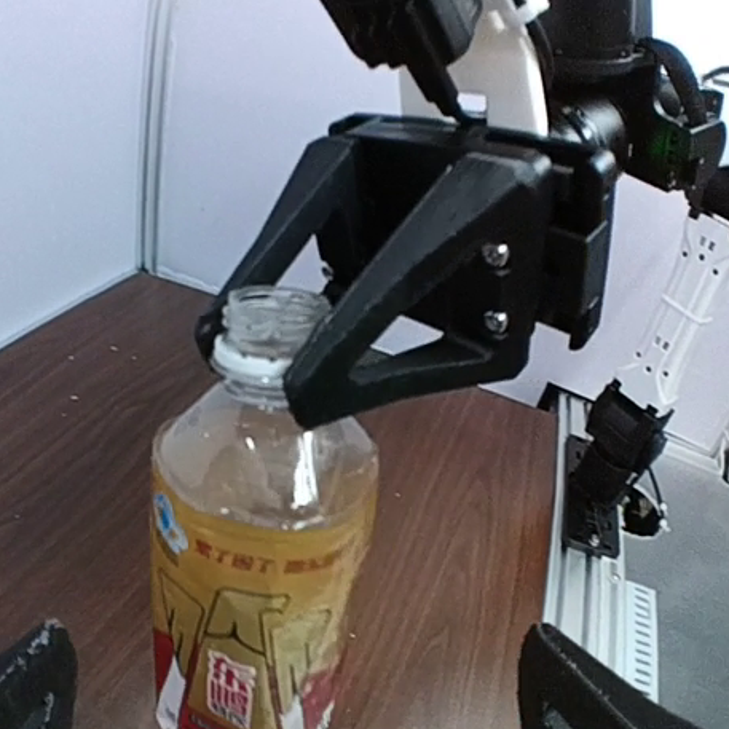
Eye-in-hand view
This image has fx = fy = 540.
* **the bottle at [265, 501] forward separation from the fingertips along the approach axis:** 4.0 cm
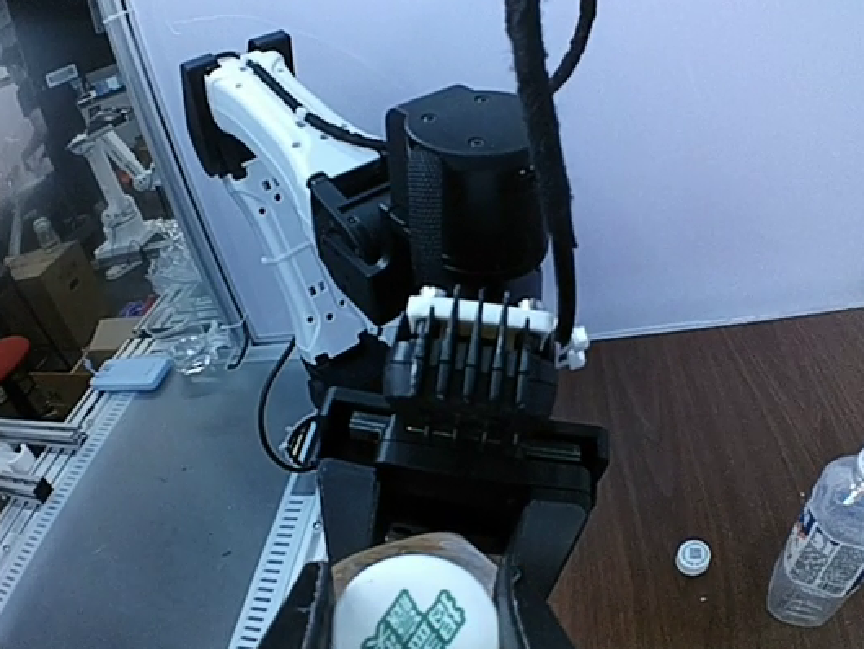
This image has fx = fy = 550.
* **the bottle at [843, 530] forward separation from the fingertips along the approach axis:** 10.9 cm
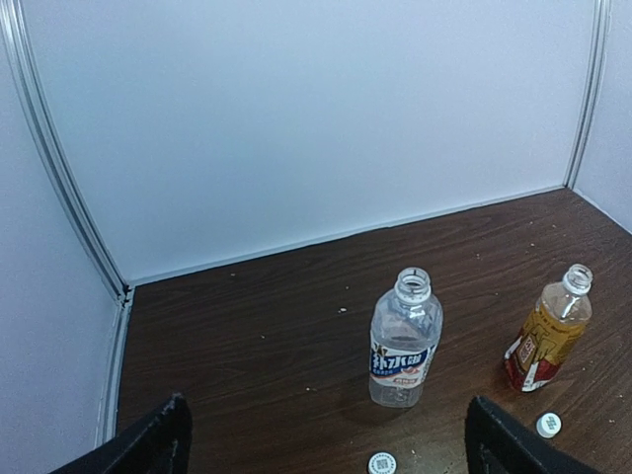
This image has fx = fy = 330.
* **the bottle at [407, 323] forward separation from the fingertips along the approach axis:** 15.9 cm
